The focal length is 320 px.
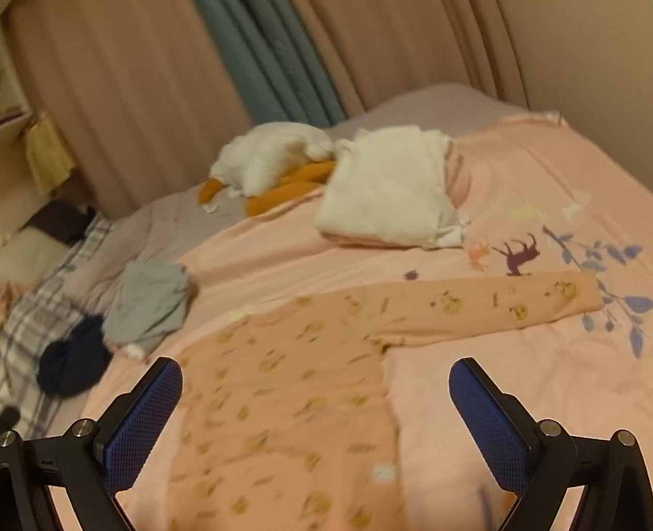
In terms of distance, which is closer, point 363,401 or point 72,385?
point 363,401

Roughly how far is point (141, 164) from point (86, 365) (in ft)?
3.673

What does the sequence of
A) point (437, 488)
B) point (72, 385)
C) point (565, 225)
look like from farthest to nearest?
1. point (72, 385)
2. point (565, 225)
3. point (437, 488)

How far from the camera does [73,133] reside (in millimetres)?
1202

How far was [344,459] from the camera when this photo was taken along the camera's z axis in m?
0.346

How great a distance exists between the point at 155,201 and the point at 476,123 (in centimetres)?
147.5

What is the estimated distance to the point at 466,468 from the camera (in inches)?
11.06

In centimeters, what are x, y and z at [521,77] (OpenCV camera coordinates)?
(96.6, -92.4, 115.8)

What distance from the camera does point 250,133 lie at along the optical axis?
1.117 m

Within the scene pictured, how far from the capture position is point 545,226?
508mm

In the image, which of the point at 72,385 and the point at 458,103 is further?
the point at 458,103

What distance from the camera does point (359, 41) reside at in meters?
1.128

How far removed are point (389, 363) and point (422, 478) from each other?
18.2 cm

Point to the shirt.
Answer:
(288,431)

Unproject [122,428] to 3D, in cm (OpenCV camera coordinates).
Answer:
(-5.6, 4.5, 6.6)

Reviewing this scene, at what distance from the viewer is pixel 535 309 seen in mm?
398

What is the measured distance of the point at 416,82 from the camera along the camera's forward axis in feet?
4.070

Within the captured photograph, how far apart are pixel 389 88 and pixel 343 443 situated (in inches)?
54.33
